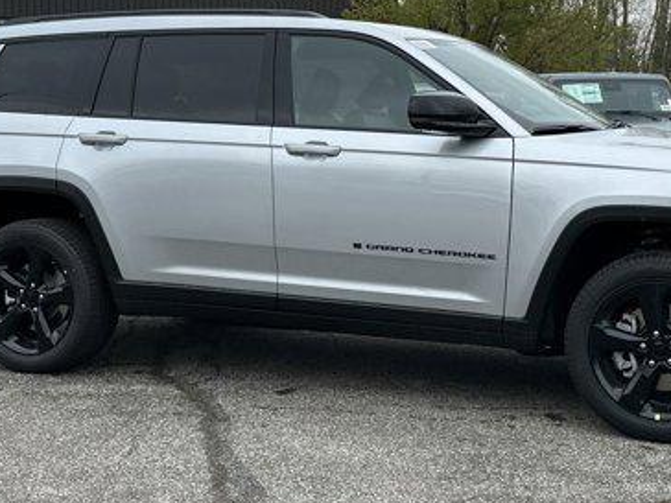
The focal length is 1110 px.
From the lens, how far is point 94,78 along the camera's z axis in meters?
5.72

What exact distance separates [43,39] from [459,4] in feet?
72.8

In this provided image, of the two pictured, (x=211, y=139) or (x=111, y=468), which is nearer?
(x=111, y=468)

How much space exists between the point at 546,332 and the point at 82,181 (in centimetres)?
240

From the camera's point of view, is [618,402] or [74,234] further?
[74,234]

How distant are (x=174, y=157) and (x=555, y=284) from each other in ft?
6.25

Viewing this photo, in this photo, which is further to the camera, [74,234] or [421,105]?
[74,234]

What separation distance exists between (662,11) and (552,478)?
38.1 meters

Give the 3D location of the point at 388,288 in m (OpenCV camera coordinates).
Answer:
(0.23, 0.16, 4.96)

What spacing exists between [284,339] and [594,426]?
7.63ft

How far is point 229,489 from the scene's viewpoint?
4.11 meters

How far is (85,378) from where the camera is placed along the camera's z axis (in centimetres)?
577

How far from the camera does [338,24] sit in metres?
5.14

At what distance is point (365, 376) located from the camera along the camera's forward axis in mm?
5732

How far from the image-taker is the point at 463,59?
17.3 feet

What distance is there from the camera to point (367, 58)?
5140 millimetres

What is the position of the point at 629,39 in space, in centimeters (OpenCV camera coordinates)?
(966, -696, 3569)

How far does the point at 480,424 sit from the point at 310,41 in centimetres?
195

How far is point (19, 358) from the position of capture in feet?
19.0

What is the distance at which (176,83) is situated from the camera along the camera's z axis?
551 cm

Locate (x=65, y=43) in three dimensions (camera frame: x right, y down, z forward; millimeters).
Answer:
(-1402, -1086, 5858)
